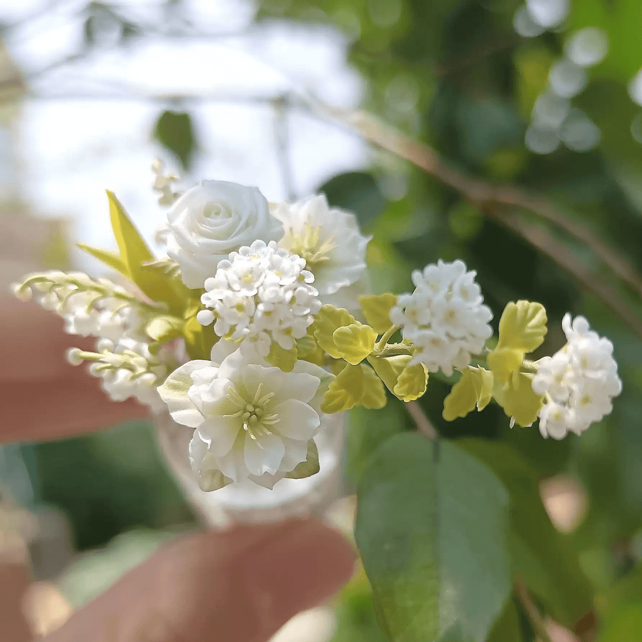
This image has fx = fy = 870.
Operator: Seen from the camera, which is farther off, the miniature flower arrangement or the spot at pixel (226, 496)?
Robot: The spot at pixel (226, 496).
Operator: Which is closest to the camera between the yellow-green leaf at (141, 257) and the spot at pixel (275, 295)?
Robot: The spot at pixel (275, 295).
Operator: How far is the flower bud cluster at (576, 381) from where the picture was taken? (in cm)
Robot: Approx. 8.6 cm.
Operator: Give the 3D distance separating the miniature flower arrangement at (301, 335) and the flower bud cluster at (576, 381). (in cm)
Robot: Approx. 2.7 cm.
Operator: How much distance lies between the spot at pixel (433, 457) and the yellow-green leaf at (141, 257), point to point? (in cm)
Robot: Approx. 4.2 cm.
